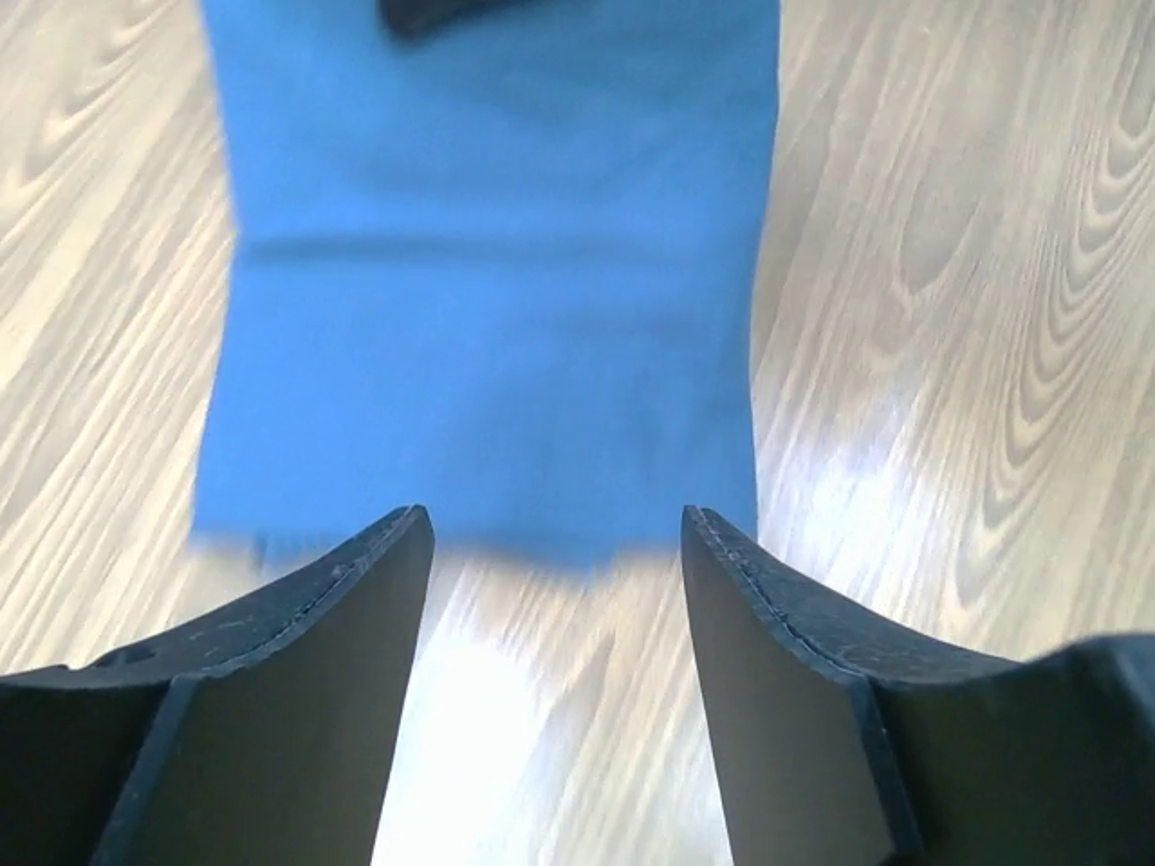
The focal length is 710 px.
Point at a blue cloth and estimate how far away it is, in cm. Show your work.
Position in the image: (498, 217)
Edge pixels: (232, 275), (752, 284)
Apparent size = √((752 − 232)² + (284 − 275)²) = 520 px
True size ≈ 22.8 cm
Depth = focal length × true size ÷ apparent size = 710 × 22.8 ÷ 520 = 31.1 cm
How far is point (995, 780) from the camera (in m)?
0.044
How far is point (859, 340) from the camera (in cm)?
31.1
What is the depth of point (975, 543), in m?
0.298
